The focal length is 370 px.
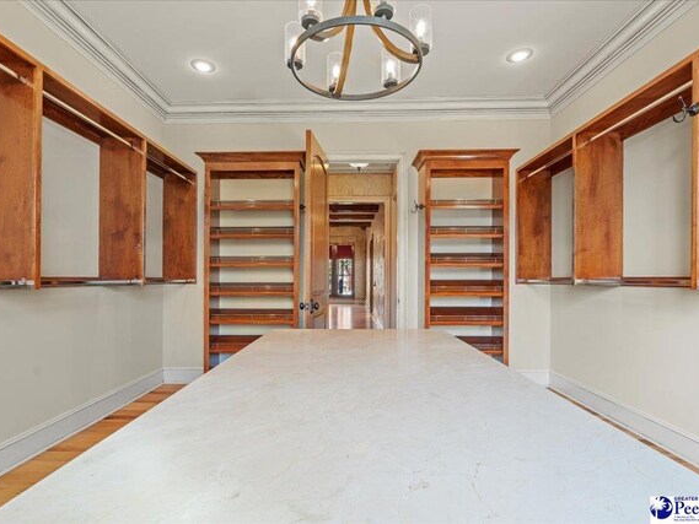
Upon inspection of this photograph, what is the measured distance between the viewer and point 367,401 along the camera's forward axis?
0.83 m

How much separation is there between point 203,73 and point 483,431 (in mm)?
3284

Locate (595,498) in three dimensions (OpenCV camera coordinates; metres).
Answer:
(0.31, 0.30, 0.48)

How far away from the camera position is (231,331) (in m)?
3.52

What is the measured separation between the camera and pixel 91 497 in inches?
17.7

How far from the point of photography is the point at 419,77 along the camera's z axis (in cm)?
306

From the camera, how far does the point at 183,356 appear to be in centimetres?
357

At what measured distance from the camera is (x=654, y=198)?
2.33 metres

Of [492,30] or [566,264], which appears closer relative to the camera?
[492,30]

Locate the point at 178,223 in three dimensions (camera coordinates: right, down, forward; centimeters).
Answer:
(-159, -35, 337)

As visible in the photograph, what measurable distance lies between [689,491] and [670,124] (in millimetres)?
2466

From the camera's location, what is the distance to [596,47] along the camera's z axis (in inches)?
106

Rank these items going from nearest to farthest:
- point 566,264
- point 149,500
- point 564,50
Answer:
1. point 149,500
2. point 564,50
3. point 566,264

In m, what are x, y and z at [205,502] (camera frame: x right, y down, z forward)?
(-0.18, 0.30, 0.45)

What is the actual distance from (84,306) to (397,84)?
2.48 metres

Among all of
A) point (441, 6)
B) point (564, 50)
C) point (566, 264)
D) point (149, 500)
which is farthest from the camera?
point (566, 264)

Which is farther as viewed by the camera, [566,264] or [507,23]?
[566,264]

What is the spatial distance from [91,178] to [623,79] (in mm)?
3813

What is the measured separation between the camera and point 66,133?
7.68 ft

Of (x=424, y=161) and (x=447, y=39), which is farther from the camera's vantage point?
(x=424, y=161)

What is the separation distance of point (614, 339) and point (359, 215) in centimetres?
651

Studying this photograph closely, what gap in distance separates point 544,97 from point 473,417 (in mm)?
3576

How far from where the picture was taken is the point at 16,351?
198cm
